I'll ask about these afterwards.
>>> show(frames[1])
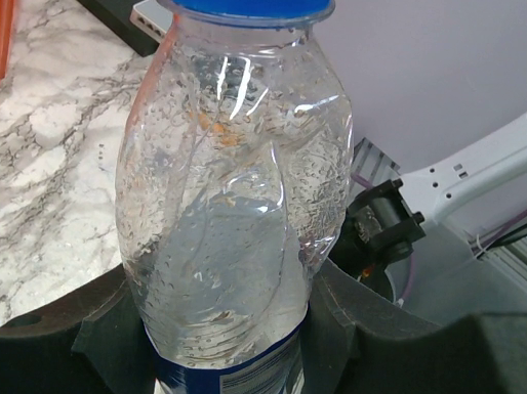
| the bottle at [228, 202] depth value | 3 in |
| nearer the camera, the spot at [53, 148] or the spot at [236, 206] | the spot at [236, 206] |
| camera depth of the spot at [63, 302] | 3 in |
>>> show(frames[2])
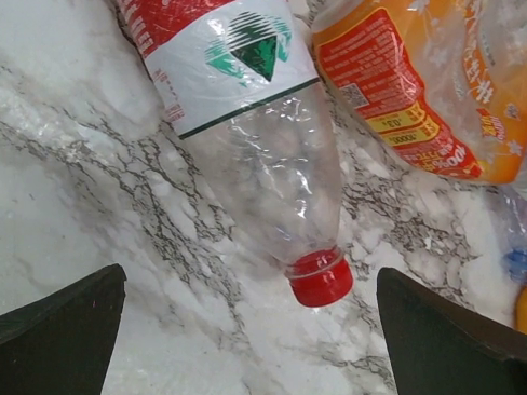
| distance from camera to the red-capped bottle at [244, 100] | 7 in |
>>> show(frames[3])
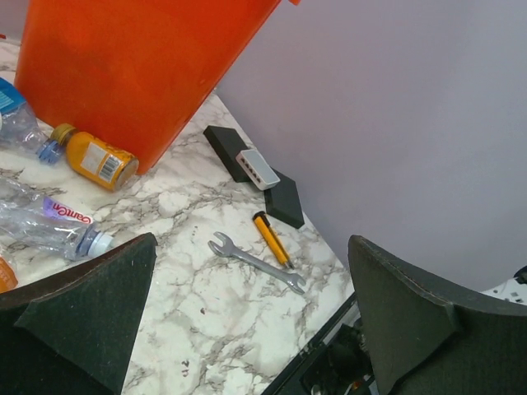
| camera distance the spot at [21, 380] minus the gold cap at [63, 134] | -15 in |
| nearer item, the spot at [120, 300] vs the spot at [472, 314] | the spot at [472, 314] |
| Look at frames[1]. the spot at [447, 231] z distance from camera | 30 in |
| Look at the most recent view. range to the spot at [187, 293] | 19 in |
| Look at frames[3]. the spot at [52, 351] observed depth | 3 in |
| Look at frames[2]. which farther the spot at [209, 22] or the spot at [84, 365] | the spot at [209, 22] |
